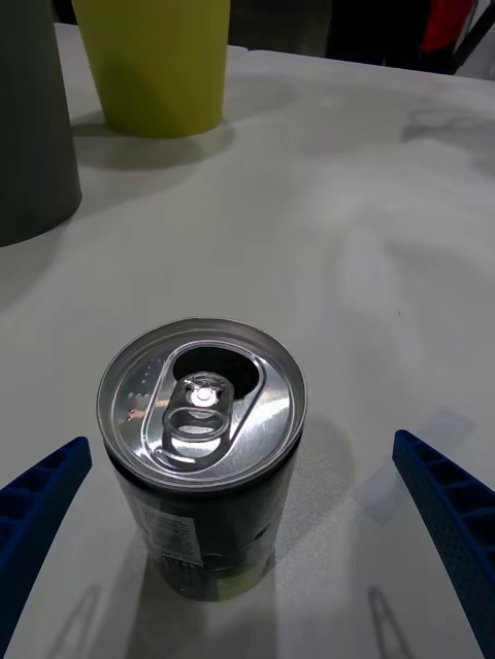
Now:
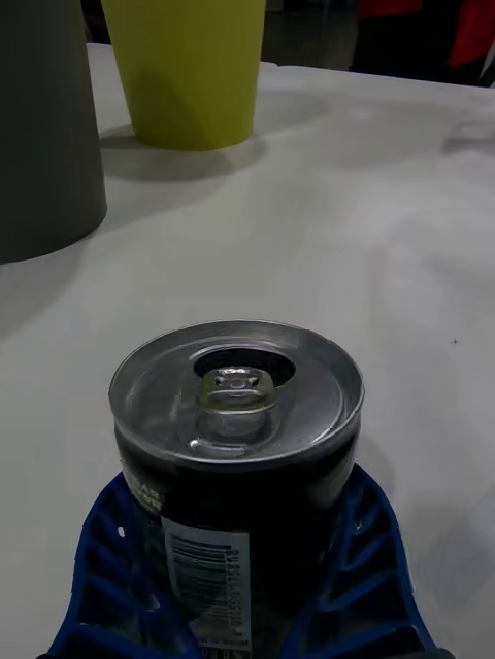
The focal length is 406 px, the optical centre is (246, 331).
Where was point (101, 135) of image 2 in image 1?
[73, 122]
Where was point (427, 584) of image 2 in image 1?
[361, 510]
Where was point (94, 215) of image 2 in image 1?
[69, 203]
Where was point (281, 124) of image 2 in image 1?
[249, 111]
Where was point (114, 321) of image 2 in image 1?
[92, 302]
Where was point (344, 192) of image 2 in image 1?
[308, 178]
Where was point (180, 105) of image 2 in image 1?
[150, 94]
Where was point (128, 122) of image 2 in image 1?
[99, 108]
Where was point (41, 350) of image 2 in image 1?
[25, 329]
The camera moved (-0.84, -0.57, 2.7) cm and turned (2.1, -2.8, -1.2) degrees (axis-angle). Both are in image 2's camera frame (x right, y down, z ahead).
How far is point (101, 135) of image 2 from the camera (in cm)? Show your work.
Same point in image 1: (73, 122)
Lens distortion: small
Corrected for the turn = (73, 122) rotated by (-2.1, 2.8, 1.2) degrees = (103, 141)
Shift in y = 141 - 135 = 6 px, too small to triangulate
Depth ≈ 52.5 cm
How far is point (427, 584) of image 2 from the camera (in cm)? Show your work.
Same point in image 1: (361, 510)
Lens distortion: small
Corrected for the turn = (361, 510) rotated by (-2.1, 2.8, 1.2) degrees = (381, 534)
Shift in y = 534 - 584 = -50 px
Pixels from centre = 534 - 331 = 203 px
Depth = (focal length · move down - pixels from centre · move ahead) / shift = (406 · (-0.57) - 203 · 2.7) / (-50) = (-231.42 - 548.1) / (-50) = -779.52 / (-50) = 15.6 cm
